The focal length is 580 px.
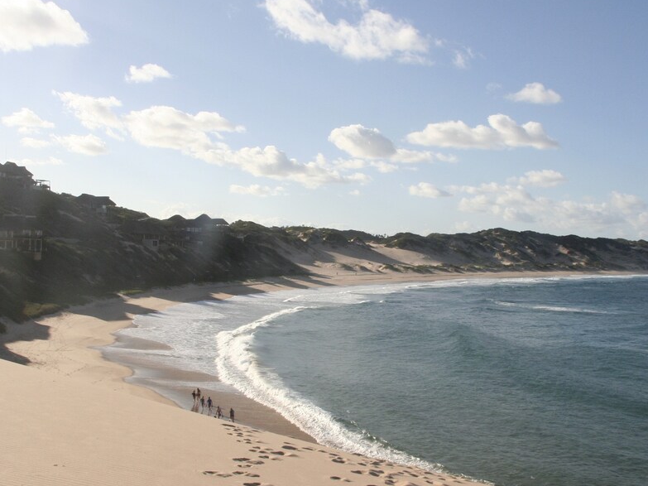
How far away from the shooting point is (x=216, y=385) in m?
24.6

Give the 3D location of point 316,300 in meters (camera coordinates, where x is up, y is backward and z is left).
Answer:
(-6.18, -61.95, 0.77)

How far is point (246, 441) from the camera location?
13.7m

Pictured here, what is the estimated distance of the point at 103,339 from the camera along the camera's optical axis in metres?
33.9

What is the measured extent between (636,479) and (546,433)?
3.87 metres

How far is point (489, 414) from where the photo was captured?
21197 millimetres

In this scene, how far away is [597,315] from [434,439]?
130 feet

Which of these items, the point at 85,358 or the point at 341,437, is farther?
the point at 85,358

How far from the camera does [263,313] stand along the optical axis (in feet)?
162

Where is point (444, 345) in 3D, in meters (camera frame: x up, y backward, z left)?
(-6.27, -34.86, -7.30)

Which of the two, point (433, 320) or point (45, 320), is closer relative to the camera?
point (45, 320)

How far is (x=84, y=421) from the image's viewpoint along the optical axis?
12.8 m

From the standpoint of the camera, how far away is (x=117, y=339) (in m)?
34.4

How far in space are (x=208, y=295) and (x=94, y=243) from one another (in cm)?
1497

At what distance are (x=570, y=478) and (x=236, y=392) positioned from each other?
13.1 m

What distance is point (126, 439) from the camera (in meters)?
12.0

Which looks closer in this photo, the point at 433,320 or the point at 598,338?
the point at 598,338

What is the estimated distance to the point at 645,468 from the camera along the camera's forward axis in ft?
53.0

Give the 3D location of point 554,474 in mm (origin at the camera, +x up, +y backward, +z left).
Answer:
(-6413, -15588, -6385)

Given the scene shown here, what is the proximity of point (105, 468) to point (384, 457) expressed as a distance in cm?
900

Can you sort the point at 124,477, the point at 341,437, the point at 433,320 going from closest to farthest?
the point at 124,477, the point at 341,437, the point at 433,320

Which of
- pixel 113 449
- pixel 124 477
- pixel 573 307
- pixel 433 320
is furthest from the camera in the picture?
pixel 573 307

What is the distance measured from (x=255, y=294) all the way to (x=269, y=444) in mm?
53121
